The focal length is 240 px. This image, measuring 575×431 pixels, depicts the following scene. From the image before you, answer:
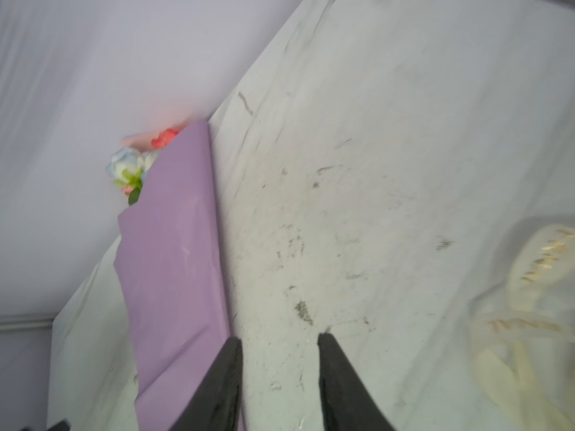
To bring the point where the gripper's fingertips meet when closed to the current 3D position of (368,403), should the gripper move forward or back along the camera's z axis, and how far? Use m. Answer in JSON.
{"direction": "back", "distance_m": 0.031}

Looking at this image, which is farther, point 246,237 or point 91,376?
point 91,376

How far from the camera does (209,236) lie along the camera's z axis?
34.5cm

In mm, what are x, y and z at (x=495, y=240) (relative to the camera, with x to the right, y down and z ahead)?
(168, 19, 204)

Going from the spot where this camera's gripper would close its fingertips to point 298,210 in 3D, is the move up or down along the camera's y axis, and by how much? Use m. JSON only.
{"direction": "up", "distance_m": 0.054}

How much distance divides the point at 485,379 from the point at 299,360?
16.0cm

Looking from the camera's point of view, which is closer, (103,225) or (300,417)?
(300,417)

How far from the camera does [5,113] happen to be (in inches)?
13.39

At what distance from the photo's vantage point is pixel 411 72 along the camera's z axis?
271mm

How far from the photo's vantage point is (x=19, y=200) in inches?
17.22

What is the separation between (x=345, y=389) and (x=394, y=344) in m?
0.19

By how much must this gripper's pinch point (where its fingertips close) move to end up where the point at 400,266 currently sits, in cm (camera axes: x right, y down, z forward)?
(11.2, -0.3, 14.1)

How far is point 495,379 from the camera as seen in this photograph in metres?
0.19

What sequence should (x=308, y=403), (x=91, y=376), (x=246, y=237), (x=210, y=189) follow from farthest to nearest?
(x=91, y=376) > (x=210, y=189) > (x=246, y=237) > (x=308, y=403)

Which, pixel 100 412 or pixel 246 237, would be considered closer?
pixel 246 237

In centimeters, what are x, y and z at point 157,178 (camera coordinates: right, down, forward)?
(-22.3, -6.0, 40.3)

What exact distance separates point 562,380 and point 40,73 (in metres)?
0.63

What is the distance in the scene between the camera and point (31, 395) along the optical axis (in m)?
0.60

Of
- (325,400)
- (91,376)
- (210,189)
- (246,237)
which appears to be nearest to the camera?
(325,400)

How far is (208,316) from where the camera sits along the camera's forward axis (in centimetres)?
32.2

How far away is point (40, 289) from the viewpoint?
61.3 cm

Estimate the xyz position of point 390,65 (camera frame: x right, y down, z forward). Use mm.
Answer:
(120, -165, 285)

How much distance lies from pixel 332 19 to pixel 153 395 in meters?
0.54

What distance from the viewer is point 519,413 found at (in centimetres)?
17.8

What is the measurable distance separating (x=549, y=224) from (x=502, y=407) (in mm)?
129

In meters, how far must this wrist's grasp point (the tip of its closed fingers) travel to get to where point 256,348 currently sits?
0.23

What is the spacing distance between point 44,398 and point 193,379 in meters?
0.65
